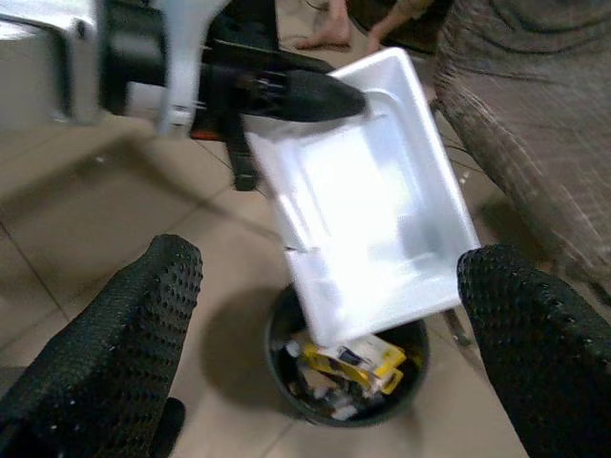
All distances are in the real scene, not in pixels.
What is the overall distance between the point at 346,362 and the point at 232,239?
1.396ft

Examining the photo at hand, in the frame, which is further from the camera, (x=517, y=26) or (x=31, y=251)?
(x=31, y=251)

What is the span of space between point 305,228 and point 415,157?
0.293ft

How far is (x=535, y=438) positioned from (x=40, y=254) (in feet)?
3.583

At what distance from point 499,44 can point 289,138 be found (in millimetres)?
576

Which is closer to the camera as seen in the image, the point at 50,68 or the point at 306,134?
the point at 50,68

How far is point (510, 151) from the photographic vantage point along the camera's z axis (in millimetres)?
566

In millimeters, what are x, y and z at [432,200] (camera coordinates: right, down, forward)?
(88, -16, 265)

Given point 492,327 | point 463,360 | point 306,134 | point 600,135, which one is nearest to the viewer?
point 492,327

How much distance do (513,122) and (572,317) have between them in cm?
61.9

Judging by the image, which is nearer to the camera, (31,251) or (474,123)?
(474,123)

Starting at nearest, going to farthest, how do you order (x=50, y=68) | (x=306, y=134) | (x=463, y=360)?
(x=50, y=68) < (x=306, y=134) < (x=463, y=360)

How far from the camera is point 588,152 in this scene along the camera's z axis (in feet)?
1.816

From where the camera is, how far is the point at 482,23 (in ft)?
2.049

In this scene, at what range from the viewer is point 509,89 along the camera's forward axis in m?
0.643

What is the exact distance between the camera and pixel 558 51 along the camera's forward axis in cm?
68.3

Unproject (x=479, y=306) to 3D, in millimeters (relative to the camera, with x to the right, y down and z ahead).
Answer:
(41, 19, 91)

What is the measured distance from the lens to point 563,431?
0.065 meters

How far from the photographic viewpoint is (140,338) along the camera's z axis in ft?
0.225

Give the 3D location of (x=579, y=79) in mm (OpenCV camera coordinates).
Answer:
(467, -247, 657)

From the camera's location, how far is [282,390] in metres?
0.553

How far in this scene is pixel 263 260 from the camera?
0.905 metres

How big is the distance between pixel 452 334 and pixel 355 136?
2.219 feet
